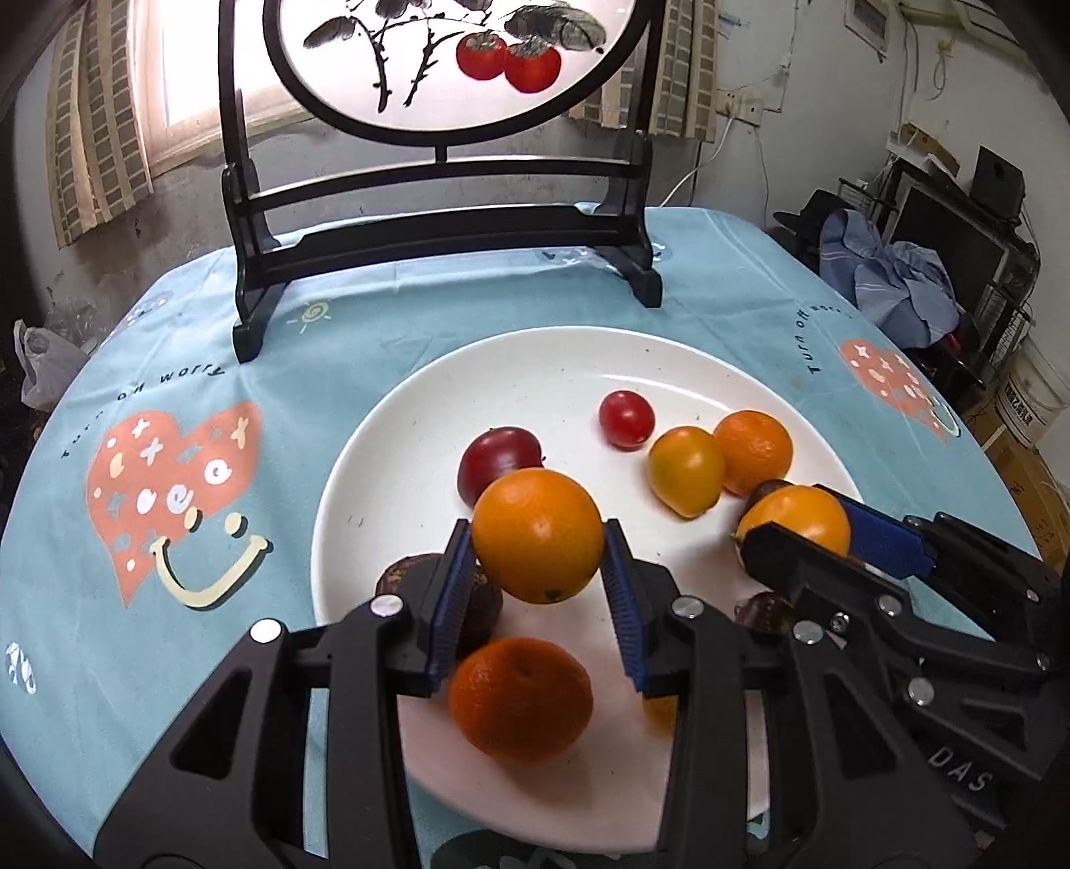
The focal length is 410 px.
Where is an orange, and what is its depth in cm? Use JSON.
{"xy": [537, 535], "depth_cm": 10.0}
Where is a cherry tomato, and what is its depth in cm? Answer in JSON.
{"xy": [626, 418], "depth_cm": 20.2}
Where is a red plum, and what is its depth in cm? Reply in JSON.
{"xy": [499, 458], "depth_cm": 16.0}
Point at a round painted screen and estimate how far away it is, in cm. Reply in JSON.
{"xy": [446, 83], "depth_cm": 22.5}
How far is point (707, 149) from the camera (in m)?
0.834
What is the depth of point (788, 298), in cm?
35.2
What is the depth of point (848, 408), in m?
0.243
